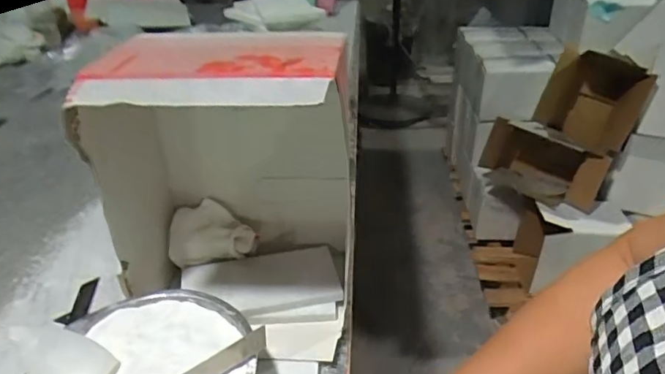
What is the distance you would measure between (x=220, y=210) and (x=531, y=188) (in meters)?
1.424

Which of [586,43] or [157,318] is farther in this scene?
[586,43]

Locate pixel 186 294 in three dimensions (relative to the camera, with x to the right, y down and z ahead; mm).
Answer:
(-129, 95, 462)

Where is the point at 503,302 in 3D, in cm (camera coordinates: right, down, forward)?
(51.0, 34.4, 154.7)

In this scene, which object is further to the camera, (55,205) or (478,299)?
(478,299)

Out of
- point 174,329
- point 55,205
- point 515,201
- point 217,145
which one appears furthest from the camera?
point 515,201

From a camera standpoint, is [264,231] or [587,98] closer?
[264,231]

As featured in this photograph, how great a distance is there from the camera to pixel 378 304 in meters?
1.592

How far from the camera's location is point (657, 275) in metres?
0.174

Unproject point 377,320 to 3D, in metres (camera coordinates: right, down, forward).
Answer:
(0.135, 0.398, 1.553)

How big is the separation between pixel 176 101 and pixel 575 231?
4.603 ft

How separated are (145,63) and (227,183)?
0.544 ft

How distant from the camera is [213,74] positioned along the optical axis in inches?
14.47

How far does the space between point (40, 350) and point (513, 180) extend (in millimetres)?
1569

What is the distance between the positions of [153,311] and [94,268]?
16.9 centimetres

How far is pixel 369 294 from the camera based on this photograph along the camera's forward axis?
1.604m

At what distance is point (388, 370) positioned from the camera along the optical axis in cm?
140.5

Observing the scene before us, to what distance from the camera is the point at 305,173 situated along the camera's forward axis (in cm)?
53.2

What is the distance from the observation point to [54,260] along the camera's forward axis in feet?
1.980

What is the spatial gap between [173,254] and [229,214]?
69 millimetres

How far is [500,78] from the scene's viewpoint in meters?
1.906

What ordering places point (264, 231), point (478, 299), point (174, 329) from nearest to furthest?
point (174, 329)
point (264, 231)
point (478, 299)

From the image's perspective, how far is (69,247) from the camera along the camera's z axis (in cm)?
62.2
